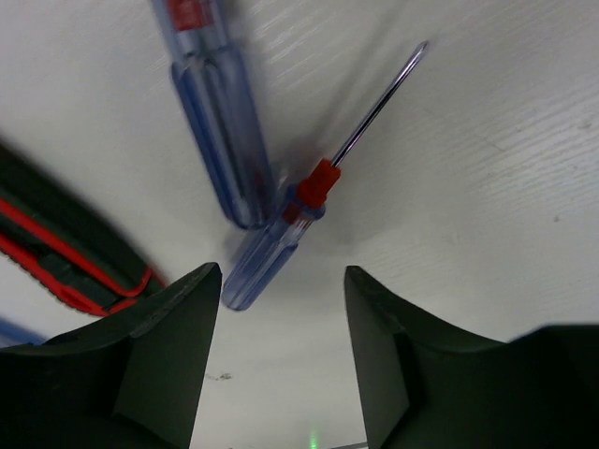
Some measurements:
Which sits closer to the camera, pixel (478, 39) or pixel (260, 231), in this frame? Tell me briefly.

Of pixel (478, 39) and pixel (260, 231), the camera is closer to pixel (478, 39).

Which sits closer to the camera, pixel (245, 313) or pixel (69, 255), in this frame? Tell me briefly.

Of pixel (245, 313) and pixel (69, 255), the camera is closer to pixel (69, 255).

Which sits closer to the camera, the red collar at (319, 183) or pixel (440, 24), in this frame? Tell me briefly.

Of the red collar at (319, 183) and pixel (440, 24), the camera is closer to pixel (440, 24).

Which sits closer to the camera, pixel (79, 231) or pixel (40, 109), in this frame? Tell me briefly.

Of pixel (79, 231) and pixel (40, 109), the camera is closer to pixel (40, 109).

